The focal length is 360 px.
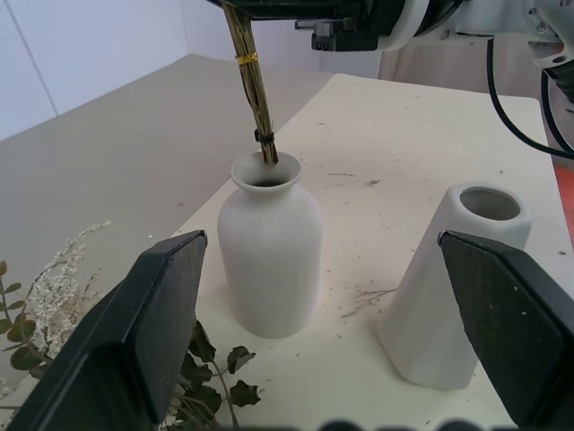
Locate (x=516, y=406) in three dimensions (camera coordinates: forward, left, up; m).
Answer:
(0.071, -0.047, -0.038)

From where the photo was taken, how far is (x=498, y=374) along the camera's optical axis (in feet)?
0.26

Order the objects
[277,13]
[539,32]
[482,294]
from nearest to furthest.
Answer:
[482,294], [277,13], [539,32]

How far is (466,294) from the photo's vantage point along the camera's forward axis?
90mm

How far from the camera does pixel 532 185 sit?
0.44 m

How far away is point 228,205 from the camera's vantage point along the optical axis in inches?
9.26

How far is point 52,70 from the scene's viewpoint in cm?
58.5

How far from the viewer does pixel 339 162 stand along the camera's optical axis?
0.48m

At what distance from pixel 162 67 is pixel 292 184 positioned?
757 millimetres

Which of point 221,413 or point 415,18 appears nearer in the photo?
point 415,18

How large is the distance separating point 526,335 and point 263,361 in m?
0.23

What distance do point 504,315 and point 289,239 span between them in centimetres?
15.6

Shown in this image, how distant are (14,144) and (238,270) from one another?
52.8 centimetres

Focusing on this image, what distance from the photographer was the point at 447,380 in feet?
0.79

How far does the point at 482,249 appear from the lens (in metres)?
0.08

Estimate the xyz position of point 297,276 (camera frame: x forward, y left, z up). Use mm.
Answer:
(245, -6, -39)

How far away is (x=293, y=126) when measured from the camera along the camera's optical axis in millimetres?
576

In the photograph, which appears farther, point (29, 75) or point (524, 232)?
point (29, 75)

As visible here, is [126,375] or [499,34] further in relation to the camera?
[499,34]

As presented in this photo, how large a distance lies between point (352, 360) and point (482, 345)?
20.0 cm

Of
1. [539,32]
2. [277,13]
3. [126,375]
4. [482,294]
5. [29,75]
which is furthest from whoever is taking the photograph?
[29,75]

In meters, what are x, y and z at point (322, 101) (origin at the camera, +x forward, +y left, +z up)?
(0.660, -0.064, 0.223)

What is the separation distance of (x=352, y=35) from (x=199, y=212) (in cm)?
27.3
